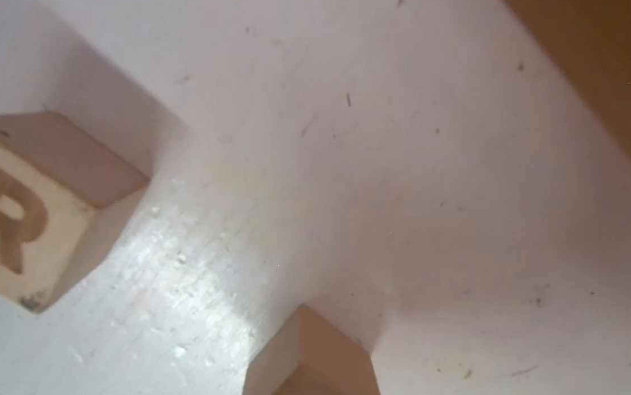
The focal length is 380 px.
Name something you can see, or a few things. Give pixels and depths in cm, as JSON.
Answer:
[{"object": "white tabletop", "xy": [494, 185], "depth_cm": 11.1}]

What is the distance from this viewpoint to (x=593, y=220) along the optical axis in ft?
0.374

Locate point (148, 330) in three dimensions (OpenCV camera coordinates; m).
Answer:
(-0.053, 0.040, 0.117)

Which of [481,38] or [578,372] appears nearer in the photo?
[481,38]

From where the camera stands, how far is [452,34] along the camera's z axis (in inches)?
4.00

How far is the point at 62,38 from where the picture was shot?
0.098 m

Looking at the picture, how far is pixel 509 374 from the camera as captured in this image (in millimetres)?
125

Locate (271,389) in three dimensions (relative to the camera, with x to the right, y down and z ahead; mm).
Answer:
(-11, 45, 93)

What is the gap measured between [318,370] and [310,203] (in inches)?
1.68

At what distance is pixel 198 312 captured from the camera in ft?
0.383

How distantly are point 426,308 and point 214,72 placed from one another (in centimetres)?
9.0

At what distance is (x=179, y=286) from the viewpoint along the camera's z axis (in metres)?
0.115

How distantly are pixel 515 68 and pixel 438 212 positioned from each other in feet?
0.133

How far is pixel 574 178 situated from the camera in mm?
111

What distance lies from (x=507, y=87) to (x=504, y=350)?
0.078 metres

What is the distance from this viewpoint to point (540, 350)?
0.124m
